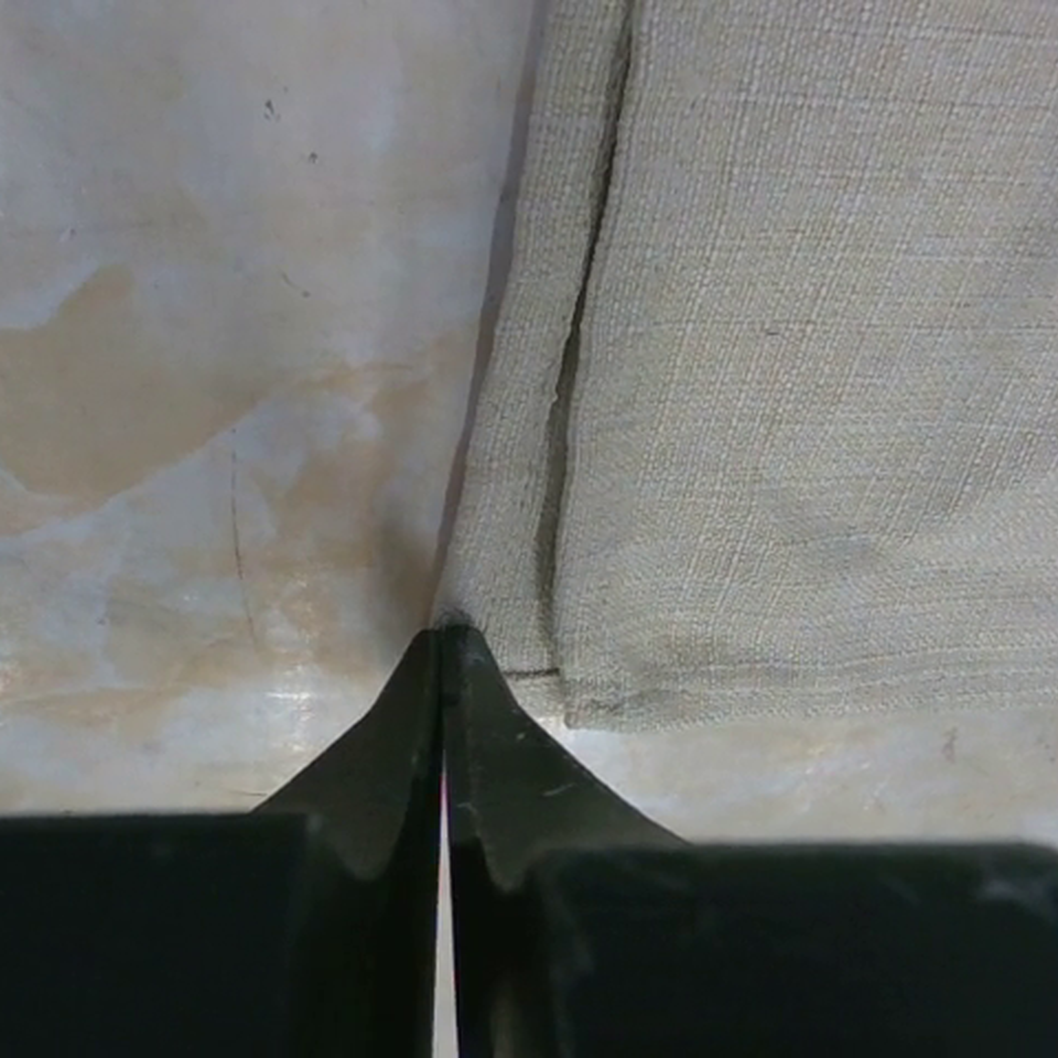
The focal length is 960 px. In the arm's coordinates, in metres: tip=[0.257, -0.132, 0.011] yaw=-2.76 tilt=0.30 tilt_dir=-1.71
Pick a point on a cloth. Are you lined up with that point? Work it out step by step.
Cloth: at (920, 439)
Spot straight below the gripper: (443, 644)
Offset right in the picture ≈ 0.069 m
Offset up in the picture ≈ 0.033 m
Picture right, in the arm's axes = (cos(yaw), sin(yaw)) = (cos(-2.76), sin(-2.76)) = (-0.928, -0.372)
Picture up, in the arm's axes = (-sin(yaw), cos(yaw)) = (0.372, -0.928)
Move = offset right × picture right + offset up × picture up = 0.069 × (-0.928, -0.372) + 0.033 × (0.372, -0.928) = (-0.052, -0.056) m
Target = tip + move = (0.257, -0.132) + (-0.052, -0.056) = (0.205, -0.188) m
Distance to move = √((-0.052)² + (-0.056)²) = 0.076 m
Lined up (within 0.02 m)? 0.076 ≥ 0.02, so no
